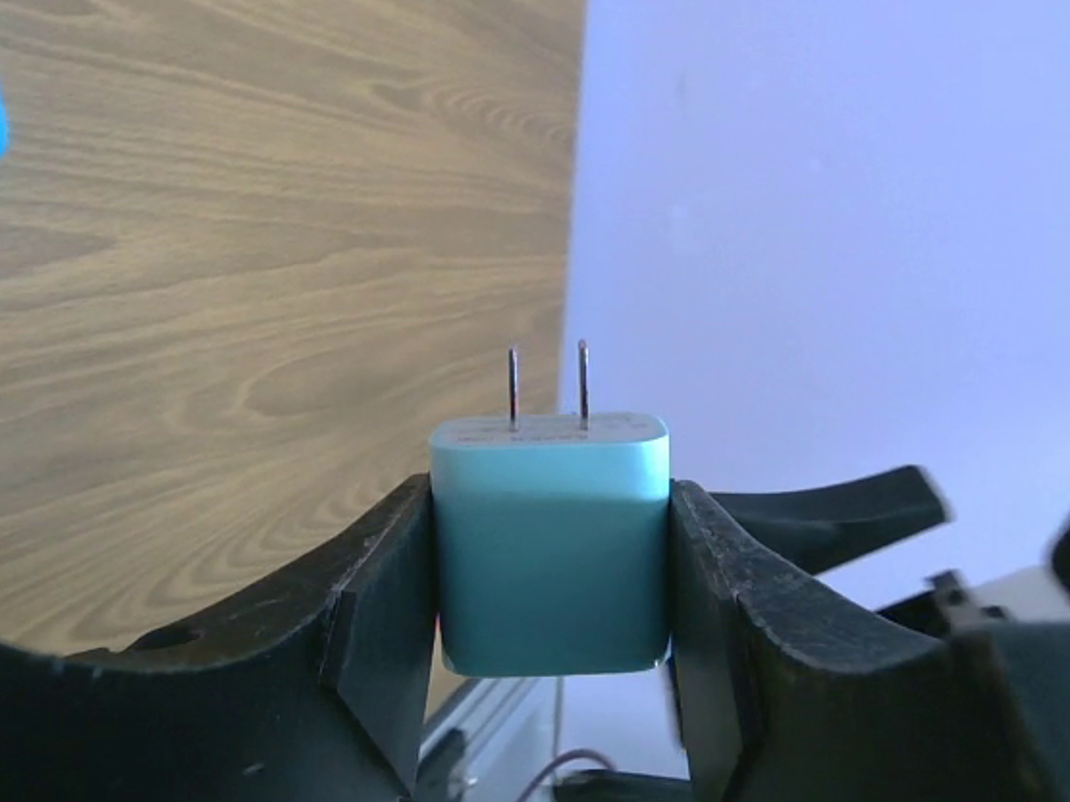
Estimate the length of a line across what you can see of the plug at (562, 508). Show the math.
Physical size ≈ 3.8 cm
Endpoints: (434, 508), (666, 508)
Size in pixels = 666 - 434 = 232 px
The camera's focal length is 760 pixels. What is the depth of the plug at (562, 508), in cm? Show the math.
Depth = focal length × physical size / size in pixels = 760 × 3.8 / 232 = 12.4 cm
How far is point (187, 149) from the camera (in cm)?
27.6
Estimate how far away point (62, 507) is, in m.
0.251
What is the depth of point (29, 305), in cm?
23.1
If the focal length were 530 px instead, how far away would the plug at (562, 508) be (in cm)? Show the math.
Depth = focal length × physical size / size in pixels = 530 × 3.8 / 232 = 8.7 cm
